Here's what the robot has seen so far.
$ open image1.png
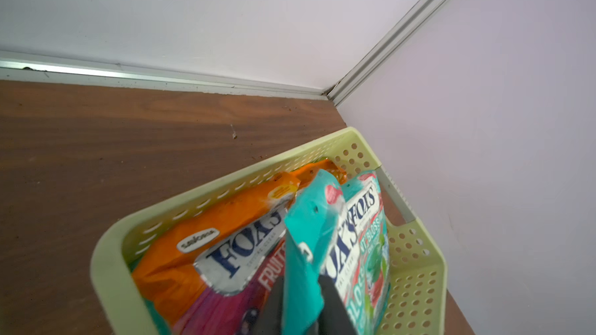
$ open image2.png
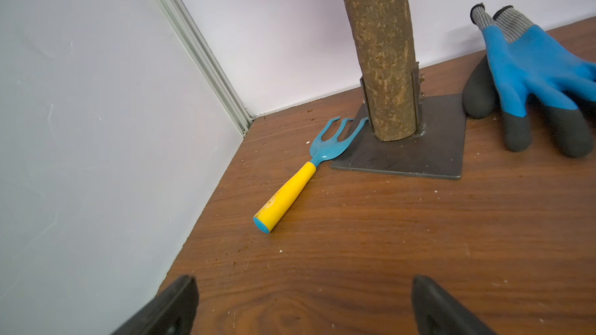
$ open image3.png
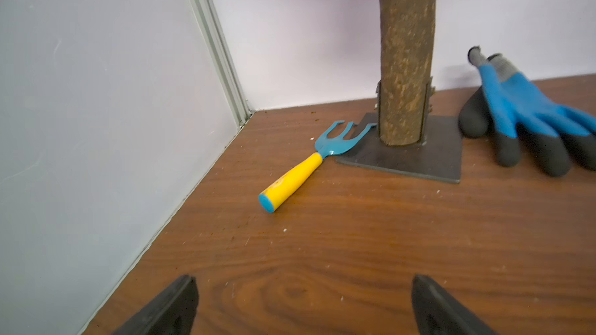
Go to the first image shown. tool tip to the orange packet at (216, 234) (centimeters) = 7
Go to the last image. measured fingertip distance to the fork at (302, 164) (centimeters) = 21
